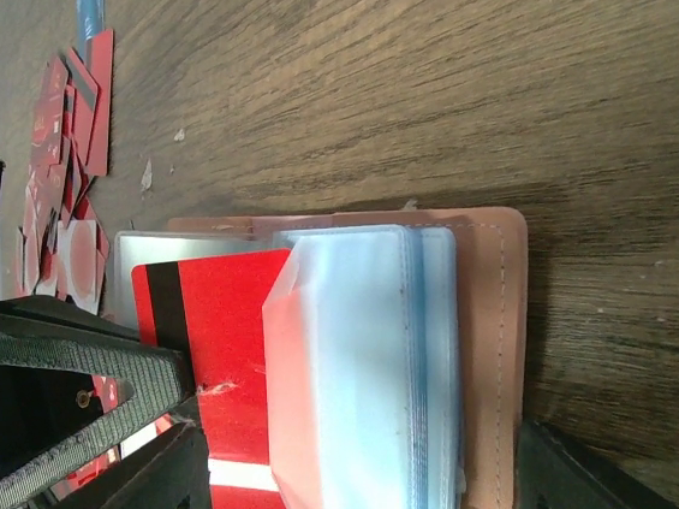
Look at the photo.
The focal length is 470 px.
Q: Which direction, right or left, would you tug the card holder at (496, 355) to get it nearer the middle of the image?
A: Left
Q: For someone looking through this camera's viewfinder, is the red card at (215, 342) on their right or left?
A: Left
